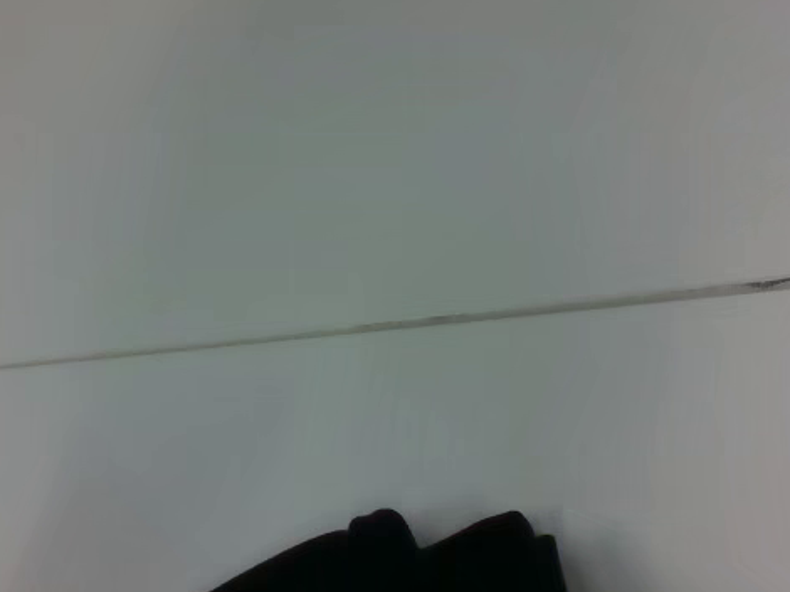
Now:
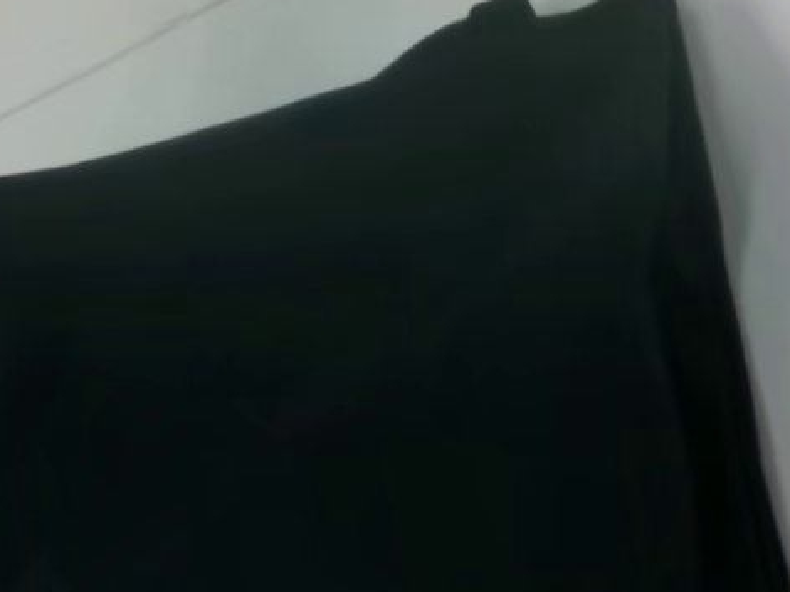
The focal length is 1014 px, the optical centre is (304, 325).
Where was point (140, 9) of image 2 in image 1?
[92, 318]
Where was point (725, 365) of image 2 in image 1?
out of view
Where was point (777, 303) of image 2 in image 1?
out of view
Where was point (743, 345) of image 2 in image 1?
out of view
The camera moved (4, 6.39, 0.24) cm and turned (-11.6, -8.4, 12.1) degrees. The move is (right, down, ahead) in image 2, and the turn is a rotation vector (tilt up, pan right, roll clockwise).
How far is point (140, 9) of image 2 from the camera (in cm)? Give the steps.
Same point in image 1: (92, 318)
Lens distortion: small
With the camera's turn undone = (92, 318) rotated by (11.6, 8.4, -12.1) degrees = (222, 142)
Parallax in y = 142 - 9 = 133 px
Pixels from centre = 142 - 325 = -183 px
Depth = (focal length * move down - pixels from centre * move ahead) / parallax = (1014 * 6.39 - (-183) * 0.24) / 133 = (6479.46 - (-43.92)) / 133 = 6523.38 / 133 = 49.0 cm
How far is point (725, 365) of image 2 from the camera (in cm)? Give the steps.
Same point in image 1: out of view, so can't triangulate
Depth by eye: about 22.5 cm
